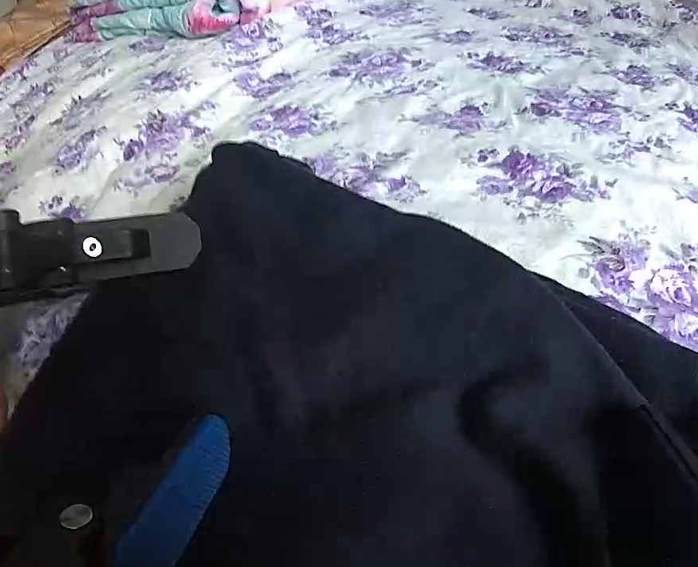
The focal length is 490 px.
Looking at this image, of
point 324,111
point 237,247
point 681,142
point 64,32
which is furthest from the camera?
point 64,32

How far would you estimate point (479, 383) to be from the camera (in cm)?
11.7

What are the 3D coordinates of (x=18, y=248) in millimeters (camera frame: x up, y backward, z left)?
(8, -99, 82)

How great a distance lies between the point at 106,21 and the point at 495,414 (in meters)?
0.692

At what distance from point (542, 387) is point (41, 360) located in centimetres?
20.2

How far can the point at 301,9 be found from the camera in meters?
0.455

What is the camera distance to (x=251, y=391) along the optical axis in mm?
127

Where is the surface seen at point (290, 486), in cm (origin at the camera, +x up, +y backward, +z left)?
(-5.0, -11.3, 1.6)

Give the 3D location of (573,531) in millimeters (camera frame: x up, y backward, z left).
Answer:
(-59, -96, -51)

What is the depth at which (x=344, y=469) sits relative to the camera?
0.113m

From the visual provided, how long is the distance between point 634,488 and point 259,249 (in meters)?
0.124

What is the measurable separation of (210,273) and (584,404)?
0.374 ft

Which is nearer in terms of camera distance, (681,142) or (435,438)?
(435,438)

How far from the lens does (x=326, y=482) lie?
112 millimetres

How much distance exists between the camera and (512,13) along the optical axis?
17.27 inches

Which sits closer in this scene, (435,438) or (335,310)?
(435,438)

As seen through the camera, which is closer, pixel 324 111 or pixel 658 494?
pixel 658 494

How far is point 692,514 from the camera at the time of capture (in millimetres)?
66

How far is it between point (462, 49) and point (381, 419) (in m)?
0.344

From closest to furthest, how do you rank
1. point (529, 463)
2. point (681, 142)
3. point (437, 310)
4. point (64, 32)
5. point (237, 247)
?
point (529, 463), point (437, 310), point (237, 247), point (681, 142), point (64, 32)

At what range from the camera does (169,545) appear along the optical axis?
0.256 feet

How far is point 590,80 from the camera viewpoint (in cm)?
30.2

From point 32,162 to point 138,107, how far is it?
0.099 metres
